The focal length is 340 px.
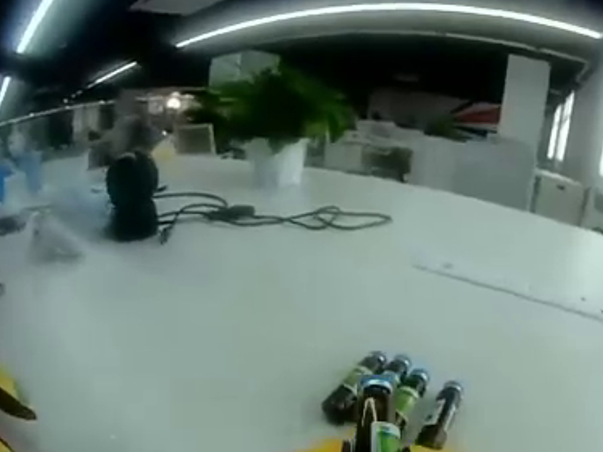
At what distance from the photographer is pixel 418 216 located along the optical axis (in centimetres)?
67.6

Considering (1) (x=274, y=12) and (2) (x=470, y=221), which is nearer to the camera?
(2) (x=470, y=221)

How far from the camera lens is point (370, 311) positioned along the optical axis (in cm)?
32.8

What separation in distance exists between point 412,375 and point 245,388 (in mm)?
123

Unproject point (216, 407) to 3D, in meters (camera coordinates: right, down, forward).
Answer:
(-0.066, 0.121, 0.207)

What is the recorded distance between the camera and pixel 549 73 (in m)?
3.476

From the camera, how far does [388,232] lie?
0.570 m

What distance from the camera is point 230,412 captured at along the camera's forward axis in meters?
0.202

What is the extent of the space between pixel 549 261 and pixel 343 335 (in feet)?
1.405

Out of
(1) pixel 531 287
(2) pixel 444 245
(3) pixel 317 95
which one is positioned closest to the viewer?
(1) pixel 531 287

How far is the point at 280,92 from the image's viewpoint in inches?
29.64

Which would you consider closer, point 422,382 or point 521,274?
point 422,382

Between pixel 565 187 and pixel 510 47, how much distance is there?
276.0 centimetres

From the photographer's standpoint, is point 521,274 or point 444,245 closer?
point 521,274

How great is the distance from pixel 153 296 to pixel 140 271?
82mm

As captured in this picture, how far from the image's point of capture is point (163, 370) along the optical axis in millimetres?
241

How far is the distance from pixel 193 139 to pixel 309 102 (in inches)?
108.03

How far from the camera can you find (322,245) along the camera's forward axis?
19.81 inches

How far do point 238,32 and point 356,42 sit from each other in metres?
1.849

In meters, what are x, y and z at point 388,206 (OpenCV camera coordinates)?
(0.193, -0.045, 0.741)

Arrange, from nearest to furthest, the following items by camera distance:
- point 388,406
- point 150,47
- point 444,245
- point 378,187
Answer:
point 388,406 < point 444,245 < point 378,187 < point 150,47

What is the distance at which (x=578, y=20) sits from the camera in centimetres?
228.1

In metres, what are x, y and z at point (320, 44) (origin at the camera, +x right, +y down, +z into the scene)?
(0.135, -2.844, 4.759)
